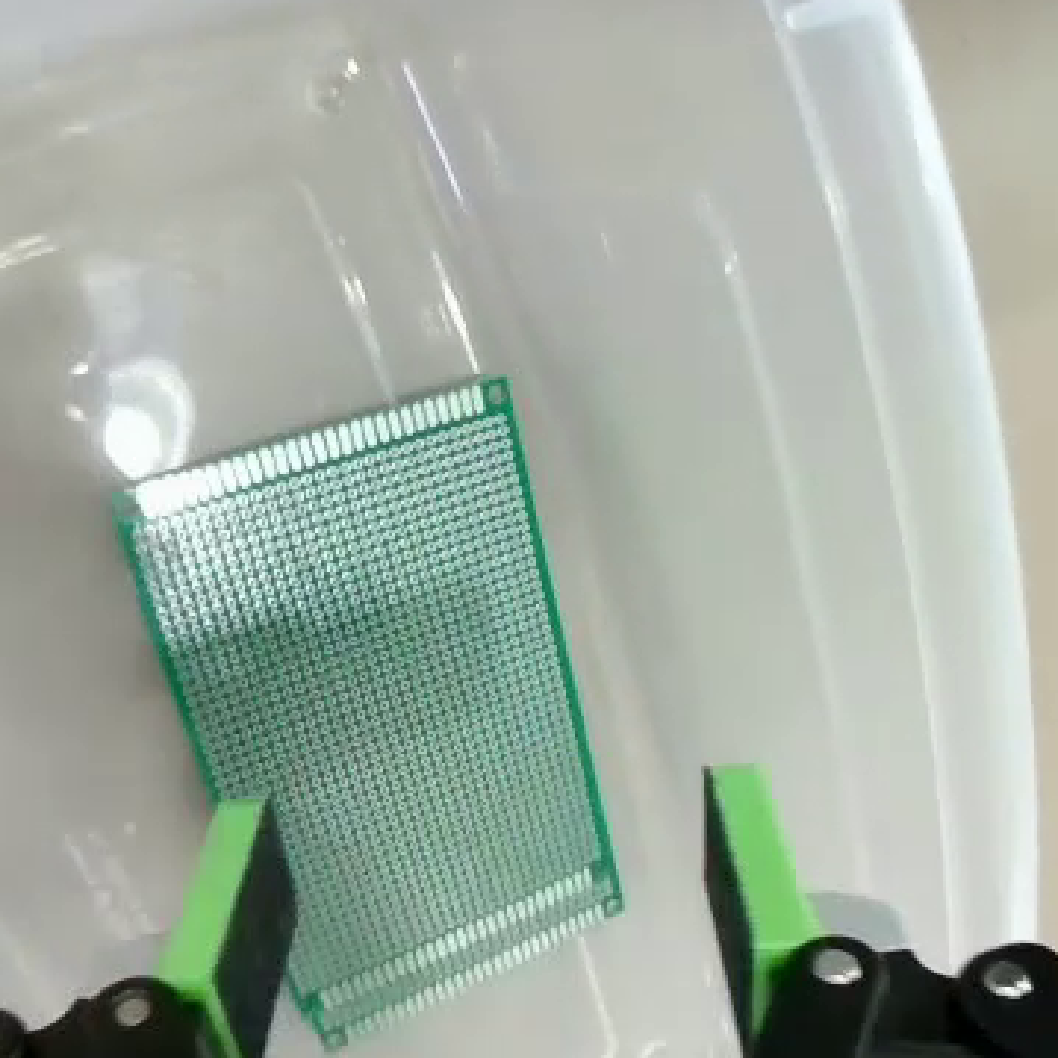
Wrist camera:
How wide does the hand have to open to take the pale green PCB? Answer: 0.083 meters
